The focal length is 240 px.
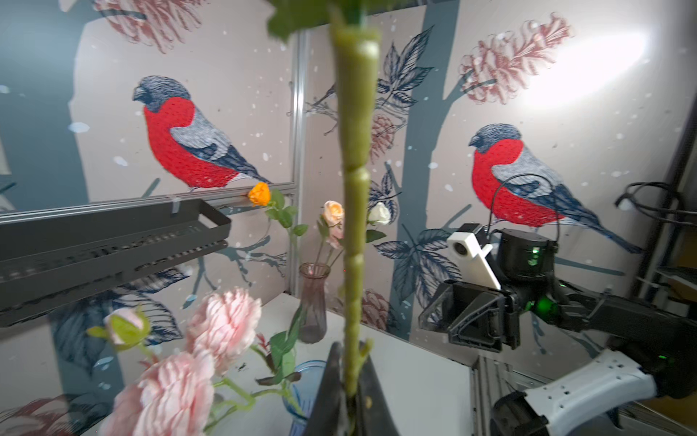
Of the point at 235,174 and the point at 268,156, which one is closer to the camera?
the point at 235,174

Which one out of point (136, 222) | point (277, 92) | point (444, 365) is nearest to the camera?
point (136, 222)

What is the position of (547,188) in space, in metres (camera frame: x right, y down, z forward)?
(0.516, -0.058, 0.628)

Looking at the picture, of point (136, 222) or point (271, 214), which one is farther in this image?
point (271, 214)

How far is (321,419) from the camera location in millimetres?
60

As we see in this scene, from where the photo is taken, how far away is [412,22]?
682mm

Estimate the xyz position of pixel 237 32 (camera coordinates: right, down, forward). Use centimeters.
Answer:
(-30.1, -46.4, 67.6)

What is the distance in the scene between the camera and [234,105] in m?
0.701

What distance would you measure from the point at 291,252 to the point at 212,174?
0.449 metres

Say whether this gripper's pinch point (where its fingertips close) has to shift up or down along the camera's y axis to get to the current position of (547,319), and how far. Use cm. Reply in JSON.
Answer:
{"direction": "down", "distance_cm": 9.9}

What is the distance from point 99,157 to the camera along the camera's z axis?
1.527 feet

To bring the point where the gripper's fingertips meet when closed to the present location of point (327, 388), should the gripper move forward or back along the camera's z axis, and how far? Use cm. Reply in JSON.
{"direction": "back", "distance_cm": 2.5}

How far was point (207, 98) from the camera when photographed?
63.3 cm

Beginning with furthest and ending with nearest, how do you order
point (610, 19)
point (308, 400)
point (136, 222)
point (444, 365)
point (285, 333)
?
point (444, 365) → point (610, 19) → point (136, 222) → point (308, 400) → point (285, 333)

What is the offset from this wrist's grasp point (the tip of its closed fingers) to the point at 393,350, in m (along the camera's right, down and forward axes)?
(0.146, 0.353, 0.675)

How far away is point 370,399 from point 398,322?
0.894 metres

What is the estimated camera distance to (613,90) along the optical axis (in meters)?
0.551

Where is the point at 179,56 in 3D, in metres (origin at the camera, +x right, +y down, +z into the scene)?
(-0.384, -0.334, 0.560)

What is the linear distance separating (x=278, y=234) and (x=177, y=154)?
1.471 ft

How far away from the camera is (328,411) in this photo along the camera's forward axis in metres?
0.062

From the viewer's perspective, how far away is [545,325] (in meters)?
0.689

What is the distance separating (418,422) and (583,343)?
497mm

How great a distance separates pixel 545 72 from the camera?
1.929ft

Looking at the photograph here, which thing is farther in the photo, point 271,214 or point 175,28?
point 271,214

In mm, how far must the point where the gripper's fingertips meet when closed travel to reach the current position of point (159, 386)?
162

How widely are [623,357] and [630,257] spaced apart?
313 mm

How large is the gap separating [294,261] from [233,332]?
2.706 ft
